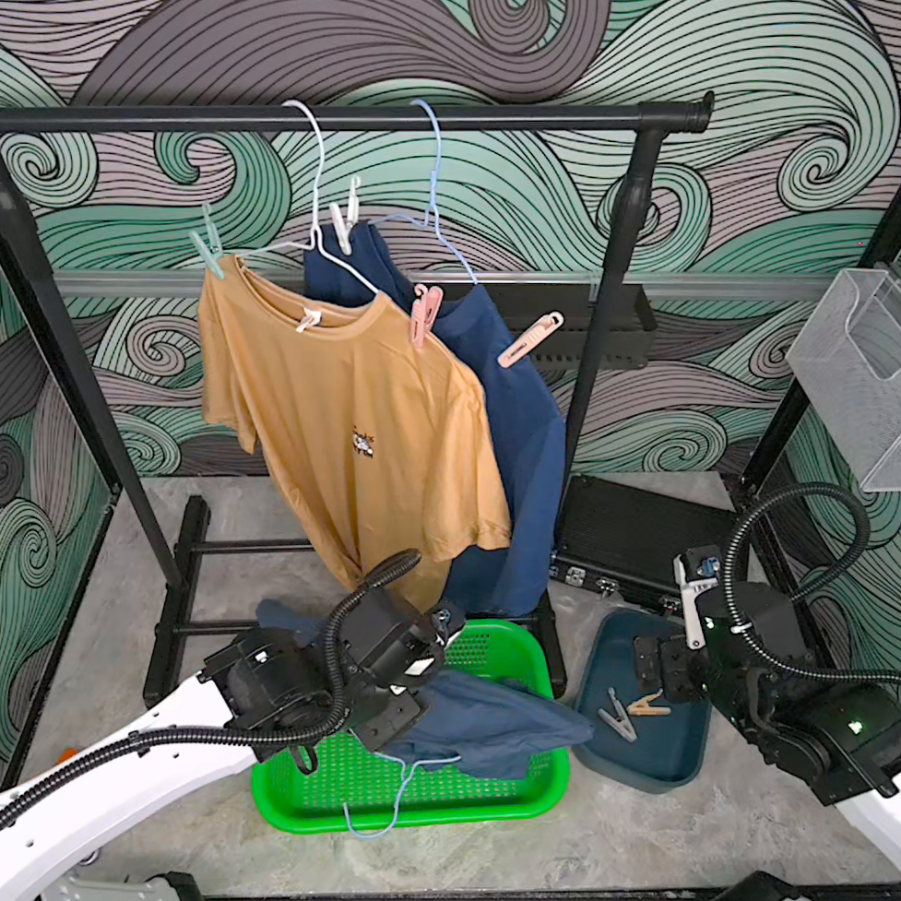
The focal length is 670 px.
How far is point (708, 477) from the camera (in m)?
1.25
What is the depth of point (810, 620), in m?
1.10
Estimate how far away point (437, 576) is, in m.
0.87
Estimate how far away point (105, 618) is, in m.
1.05
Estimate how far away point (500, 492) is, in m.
0.70
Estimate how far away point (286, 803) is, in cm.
85.4
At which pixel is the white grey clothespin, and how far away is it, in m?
(620, 719), 0.919 m
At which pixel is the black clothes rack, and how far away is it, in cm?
(173, 628), 98.8 cm
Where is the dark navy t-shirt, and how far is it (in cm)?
(469, 323), 64.0 cm
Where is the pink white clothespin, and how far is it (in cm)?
(533, 337), 58.3 cm
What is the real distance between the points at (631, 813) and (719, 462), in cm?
70.6
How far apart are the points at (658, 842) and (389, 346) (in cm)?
67.9
